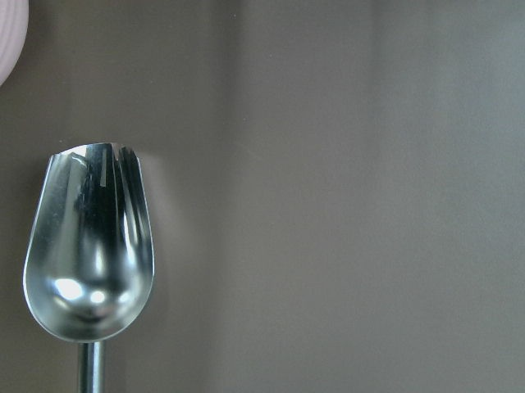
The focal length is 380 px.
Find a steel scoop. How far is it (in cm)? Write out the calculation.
Position in the image: (91, 262)
Edges: (76, 342), (113, 144)
Size in pixels = √((113 - 76)² + (342 - 144)²) = 201 px
Real size ≈ 14.7 cm
Depth = focal length × real size / size in pixels = 380 × 14.7 / 201 = 27.8 cm
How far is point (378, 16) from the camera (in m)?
0.286
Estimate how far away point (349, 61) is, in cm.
28.9
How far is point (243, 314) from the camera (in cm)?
30.7
